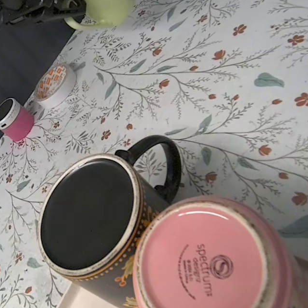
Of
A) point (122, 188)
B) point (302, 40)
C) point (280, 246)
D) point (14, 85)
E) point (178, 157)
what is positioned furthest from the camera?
point (14, 85)

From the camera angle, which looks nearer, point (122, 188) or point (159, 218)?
point (159, 218)

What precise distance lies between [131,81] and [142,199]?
1.006 ft

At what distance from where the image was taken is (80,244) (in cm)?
24.8

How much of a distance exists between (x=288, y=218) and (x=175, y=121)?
16.6 cm

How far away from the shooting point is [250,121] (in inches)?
15.21

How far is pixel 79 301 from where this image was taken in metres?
0.352

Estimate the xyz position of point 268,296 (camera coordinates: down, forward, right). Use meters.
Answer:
(0.063, 0.178, 0.050)

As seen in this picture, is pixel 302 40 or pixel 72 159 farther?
pixel 72 159

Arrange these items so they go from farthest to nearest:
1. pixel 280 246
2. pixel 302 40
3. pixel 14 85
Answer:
1. pixel 14 85
2. pixel 302 40
3. pixel 280 246

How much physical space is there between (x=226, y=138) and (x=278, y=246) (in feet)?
0.680

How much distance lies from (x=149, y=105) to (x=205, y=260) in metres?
0.297

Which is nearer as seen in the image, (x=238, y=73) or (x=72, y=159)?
(x=238, y=73)

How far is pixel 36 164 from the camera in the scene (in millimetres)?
526

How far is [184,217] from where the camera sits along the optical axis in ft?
0.710

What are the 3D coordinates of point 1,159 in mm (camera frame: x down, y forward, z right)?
(12, 593, -301)

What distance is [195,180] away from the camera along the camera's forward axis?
377mm

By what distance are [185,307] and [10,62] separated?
0.669 m

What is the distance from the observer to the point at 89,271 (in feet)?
0.758

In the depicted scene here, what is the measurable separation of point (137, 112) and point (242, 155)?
0.163m

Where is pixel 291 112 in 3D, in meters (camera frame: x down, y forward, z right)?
(-0.039, 0.372, 0.124)

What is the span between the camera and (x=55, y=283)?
380mm

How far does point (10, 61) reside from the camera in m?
0.693
